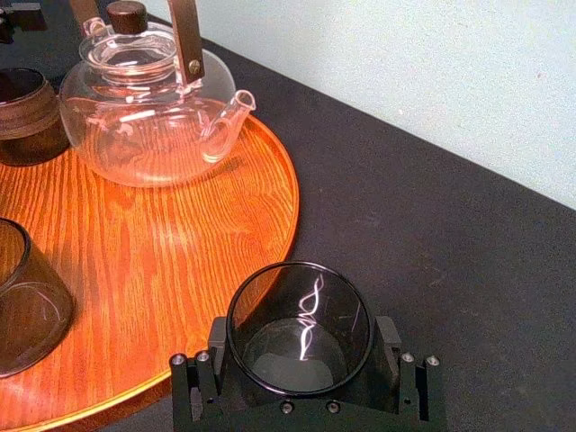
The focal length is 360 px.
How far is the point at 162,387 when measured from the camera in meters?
0.180

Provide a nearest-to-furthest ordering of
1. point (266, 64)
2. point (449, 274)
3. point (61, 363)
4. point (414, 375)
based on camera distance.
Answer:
point (414, 375) < point (61, 363) < point (449, 274) < point (266, 64)

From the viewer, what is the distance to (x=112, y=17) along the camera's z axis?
0.242m

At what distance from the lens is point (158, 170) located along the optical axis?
272mm

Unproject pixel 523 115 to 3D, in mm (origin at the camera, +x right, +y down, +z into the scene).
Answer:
(193, -88, 291)

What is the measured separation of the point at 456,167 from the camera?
1.081ft

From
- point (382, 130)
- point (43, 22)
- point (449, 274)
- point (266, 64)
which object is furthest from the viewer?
point (266, 64)

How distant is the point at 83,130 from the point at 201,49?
4.31 inches

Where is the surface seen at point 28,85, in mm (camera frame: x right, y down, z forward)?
(-238, -123, 319)

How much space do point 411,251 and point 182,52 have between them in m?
0.209

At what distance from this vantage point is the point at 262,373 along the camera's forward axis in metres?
0.187

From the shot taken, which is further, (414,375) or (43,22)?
(43,22)

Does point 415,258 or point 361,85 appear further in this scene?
point 361,85

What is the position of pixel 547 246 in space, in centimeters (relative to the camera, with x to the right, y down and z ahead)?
(19.6, 1.9, 26.7)

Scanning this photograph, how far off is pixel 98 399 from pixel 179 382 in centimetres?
7.4

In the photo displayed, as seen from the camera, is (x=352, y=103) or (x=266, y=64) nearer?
(x=352, y=103)

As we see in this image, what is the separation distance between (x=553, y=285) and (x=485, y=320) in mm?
64

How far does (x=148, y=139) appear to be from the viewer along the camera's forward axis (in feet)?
0.845

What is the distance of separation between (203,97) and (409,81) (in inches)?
8.04

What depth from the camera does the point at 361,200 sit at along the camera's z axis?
0.972 feet

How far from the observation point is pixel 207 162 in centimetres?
27.9

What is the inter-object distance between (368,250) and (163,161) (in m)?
0.167

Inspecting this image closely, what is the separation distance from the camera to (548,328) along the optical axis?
0.722 feet
